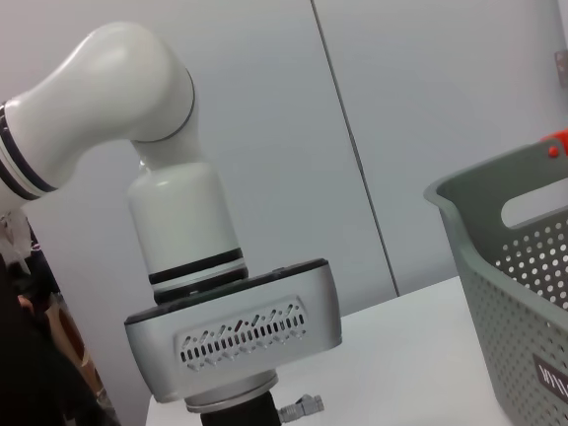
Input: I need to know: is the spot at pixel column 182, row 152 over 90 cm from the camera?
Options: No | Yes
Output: No
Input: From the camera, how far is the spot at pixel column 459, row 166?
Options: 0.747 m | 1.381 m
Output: 0.747 m
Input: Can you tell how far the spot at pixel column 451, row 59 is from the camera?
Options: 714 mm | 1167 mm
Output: 714 mm
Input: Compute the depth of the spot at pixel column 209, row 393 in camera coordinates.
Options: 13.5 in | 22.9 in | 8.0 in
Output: 13.5 in
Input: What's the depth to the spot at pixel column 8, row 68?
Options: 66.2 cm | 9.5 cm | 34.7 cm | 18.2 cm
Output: 66.2 cm
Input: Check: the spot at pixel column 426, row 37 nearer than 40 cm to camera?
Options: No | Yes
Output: No
